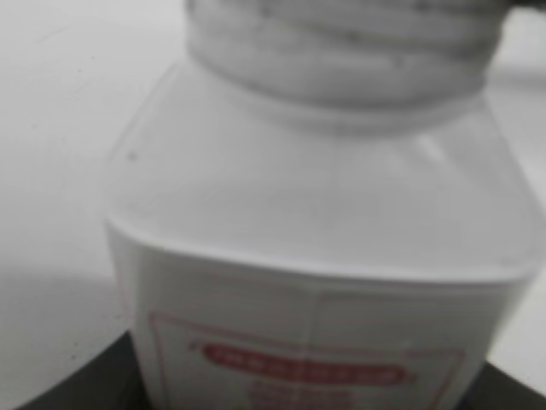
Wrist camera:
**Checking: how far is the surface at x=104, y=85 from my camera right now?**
25.1 centimeters

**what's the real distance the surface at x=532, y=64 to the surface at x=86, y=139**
31.9 centimeters

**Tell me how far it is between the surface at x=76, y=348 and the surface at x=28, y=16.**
28.3 centimeters

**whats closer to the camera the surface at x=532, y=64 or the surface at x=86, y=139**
the surface at x=86, y=139

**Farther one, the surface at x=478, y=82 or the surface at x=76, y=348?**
the surface at x=478, y=82

